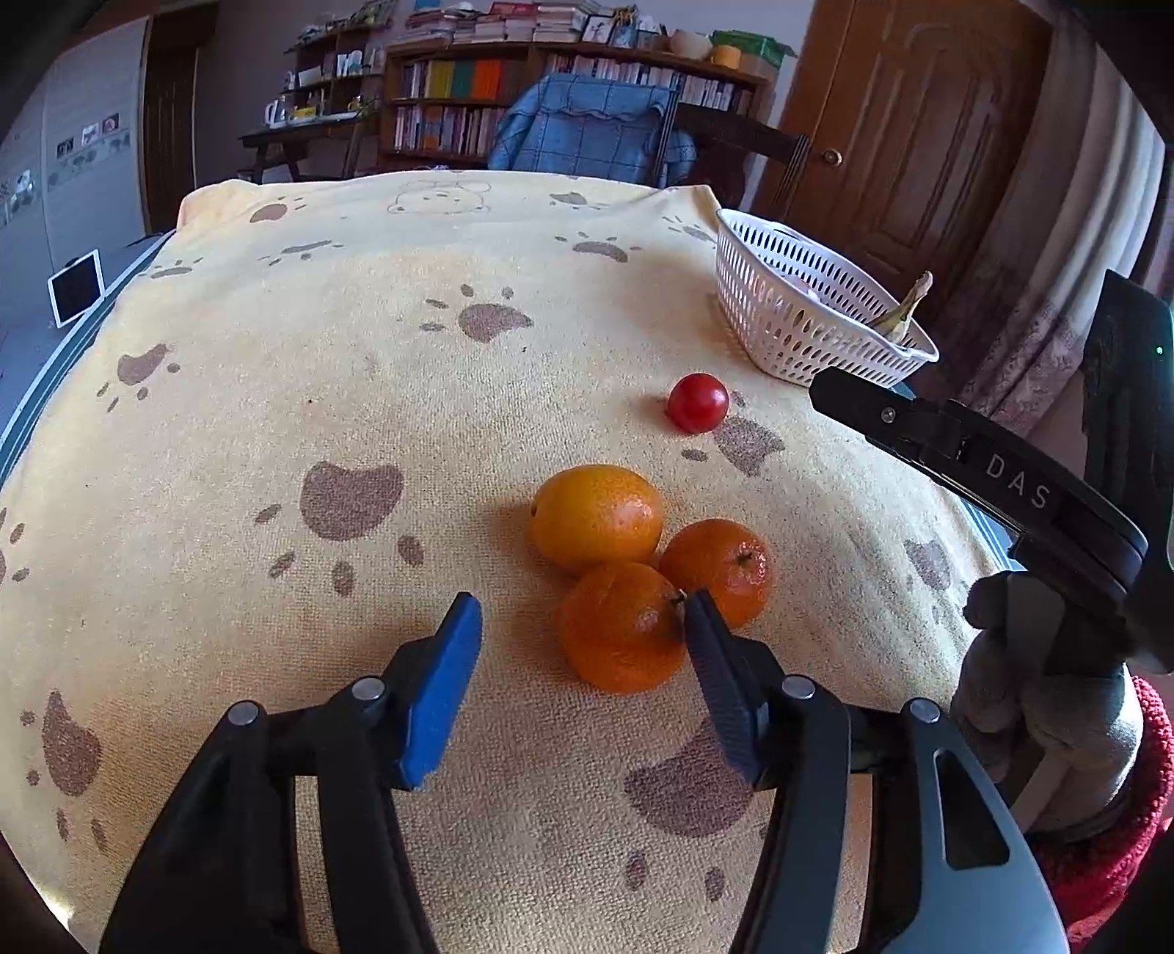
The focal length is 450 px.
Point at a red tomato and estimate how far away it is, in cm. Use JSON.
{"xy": [698, 402], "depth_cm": 20.7}
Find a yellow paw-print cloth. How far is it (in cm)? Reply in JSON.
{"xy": [367, 353], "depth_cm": 20.9}
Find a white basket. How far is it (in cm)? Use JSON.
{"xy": [808, 316], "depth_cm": 21.3}
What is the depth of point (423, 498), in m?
0.164
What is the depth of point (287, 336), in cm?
20.5
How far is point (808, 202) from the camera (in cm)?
118.5
